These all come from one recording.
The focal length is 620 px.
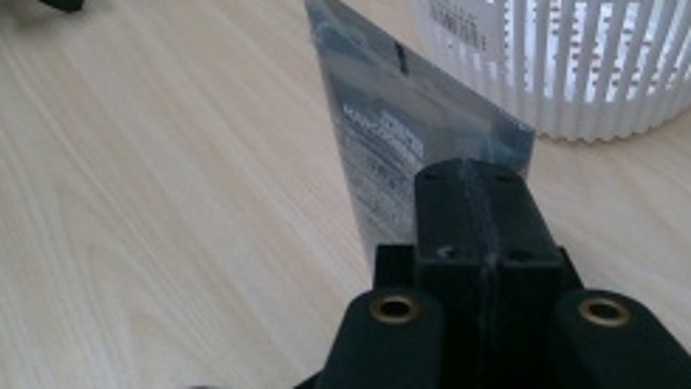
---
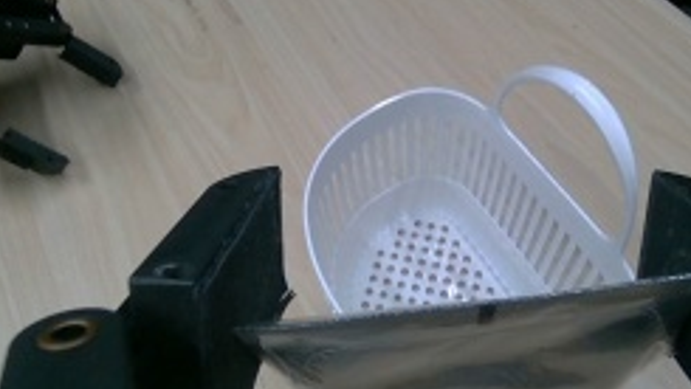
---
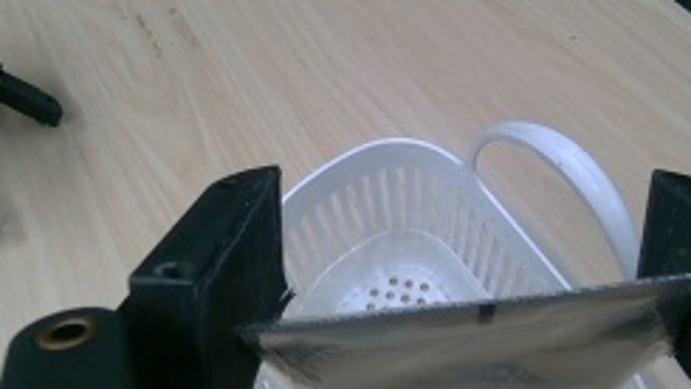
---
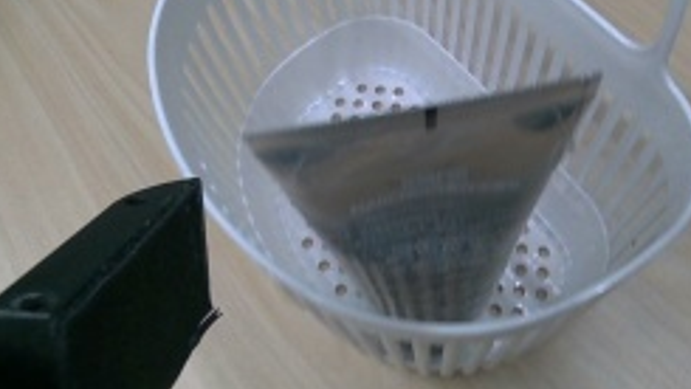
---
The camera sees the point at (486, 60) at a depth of twenty-two centimetres.
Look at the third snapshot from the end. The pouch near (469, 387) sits eight centimetres from the camera.
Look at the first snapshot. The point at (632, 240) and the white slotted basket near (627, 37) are eight centimetres apart.
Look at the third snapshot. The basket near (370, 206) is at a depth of twenty-nine centimetres.
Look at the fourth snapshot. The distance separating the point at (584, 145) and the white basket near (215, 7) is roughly thirteen centimetres.
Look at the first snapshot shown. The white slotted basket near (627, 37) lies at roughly twenty centimetres from the camera.
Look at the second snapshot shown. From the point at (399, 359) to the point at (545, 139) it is thirty-six centimetres.
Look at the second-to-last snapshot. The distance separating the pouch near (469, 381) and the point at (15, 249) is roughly thirty-six centimetres.
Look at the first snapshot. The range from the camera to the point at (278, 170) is twenty-eight centimetres.
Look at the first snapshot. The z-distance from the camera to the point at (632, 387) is six centimetres.
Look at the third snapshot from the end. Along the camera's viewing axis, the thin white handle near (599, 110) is twenty-two centimetres out.
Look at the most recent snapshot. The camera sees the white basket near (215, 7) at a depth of twenty centimetres.
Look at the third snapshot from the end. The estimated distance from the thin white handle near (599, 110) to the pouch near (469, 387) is seventeen centimetres.
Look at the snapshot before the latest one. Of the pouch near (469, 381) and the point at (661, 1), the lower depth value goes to the pouch near (469, 381).
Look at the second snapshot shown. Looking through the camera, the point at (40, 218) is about forty-one centimetres away.
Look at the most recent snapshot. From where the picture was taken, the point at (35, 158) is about twenty-eight centimetres away.
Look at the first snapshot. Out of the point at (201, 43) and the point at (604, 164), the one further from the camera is the point at (201, 43).
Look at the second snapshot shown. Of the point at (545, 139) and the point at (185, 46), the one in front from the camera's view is the point at (545, 139).
